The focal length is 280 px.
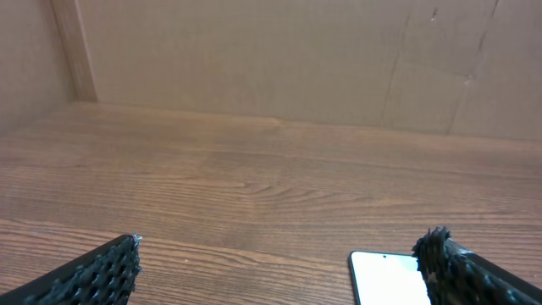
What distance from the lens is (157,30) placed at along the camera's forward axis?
0.569 metres

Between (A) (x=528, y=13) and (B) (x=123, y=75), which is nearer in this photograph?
(A) (x=528, y=13)

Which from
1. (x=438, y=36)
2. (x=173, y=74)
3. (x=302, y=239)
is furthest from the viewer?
(x=173, y=74)

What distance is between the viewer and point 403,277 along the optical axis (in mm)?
276

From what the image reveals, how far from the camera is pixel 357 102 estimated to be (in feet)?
1.925

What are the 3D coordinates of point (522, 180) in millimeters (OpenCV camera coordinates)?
(408, 45, 441)

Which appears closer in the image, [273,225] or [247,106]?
[273,225]

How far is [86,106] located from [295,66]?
495 millimetres

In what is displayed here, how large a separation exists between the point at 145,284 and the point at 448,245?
27.0 centimetres

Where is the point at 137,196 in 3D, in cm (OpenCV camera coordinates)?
(-18.2, 5.9, 37.1)

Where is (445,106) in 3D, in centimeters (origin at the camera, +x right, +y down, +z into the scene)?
(36.2, -9.8, 56.9)

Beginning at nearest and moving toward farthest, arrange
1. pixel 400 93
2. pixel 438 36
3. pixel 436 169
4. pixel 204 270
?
pixel 204 270, pixel 436 169, pixel 438 36, pixel 400 93

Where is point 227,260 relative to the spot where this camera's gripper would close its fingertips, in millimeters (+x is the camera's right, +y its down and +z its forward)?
(-46, 79, 194)

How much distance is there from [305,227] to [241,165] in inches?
6.33

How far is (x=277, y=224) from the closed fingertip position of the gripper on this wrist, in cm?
24.6

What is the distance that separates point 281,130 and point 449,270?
503mm

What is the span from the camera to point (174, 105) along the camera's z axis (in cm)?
64.0

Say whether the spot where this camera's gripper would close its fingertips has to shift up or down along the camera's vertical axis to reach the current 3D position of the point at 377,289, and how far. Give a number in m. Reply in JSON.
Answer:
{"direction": "down", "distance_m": 0.098}

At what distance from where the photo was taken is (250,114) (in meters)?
0.629

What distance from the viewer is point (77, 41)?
1.968 feet

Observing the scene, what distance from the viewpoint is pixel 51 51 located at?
0.593 m

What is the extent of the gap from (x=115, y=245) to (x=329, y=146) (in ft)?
1.508

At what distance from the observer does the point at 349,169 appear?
0.450 meters

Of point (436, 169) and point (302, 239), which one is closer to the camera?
point (302, 239)

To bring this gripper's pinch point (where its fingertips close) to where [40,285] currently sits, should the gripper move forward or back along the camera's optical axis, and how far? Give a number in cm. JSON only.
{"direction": "back", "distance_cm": 3.3}

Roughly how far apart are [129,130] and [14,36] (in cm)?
27.7

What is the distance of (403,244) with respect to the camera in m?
0.317
